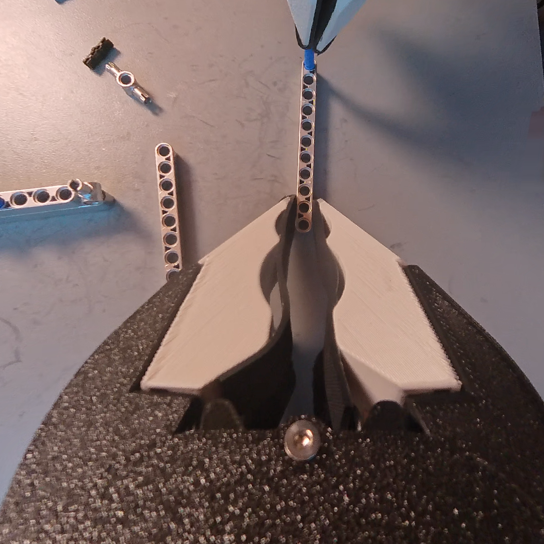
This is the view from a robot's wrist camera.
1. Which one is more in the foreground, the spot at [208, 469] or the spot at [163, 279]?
the spot at [208, 469]
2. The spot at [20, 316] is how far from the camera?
~149 mm
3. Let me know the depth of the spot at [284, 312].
~146 mm
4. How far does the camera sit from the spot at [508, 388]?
~62 mm
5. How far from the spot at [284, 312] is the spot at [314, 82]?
~112 mm
